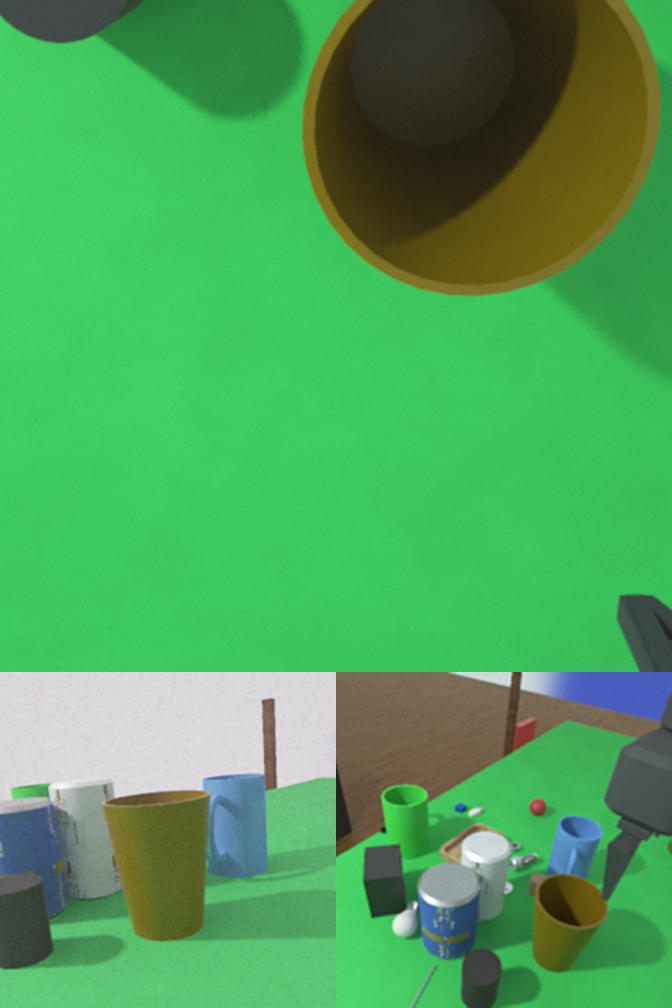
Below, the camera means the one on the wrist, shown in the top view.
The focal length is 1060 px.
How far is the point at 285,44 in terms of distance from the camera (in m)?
0.356

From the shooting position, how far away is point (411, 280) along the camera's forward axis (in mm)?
273

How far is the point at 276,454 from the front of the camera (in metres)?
0.417

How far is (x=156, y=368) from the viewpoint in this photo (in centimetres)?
40.1

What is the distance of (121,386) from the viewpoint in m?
0.404

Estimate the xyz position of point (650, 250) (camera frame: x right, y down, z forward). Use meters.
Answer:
(0.114, -0.031, 0.388)

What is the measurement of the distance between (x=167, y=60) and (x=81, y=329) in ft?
0.347

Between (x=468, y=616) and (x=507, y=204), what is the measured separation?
0.209 metres

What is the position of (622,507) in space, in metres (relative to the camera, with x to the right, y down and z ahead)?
(0.115, 0.069, 0.430)

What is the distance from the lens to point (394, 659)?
457 mm

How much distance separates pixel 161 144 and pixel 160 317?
0.214ft

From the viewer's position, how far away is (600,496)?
428mm

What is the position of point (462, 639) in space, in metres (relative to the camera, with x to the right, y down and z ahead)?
(0.054, 0.129, 0.453)

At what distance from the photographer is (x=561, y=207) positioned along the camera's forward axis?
0.952 ft

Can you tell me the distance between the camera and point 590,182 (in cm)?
28.4
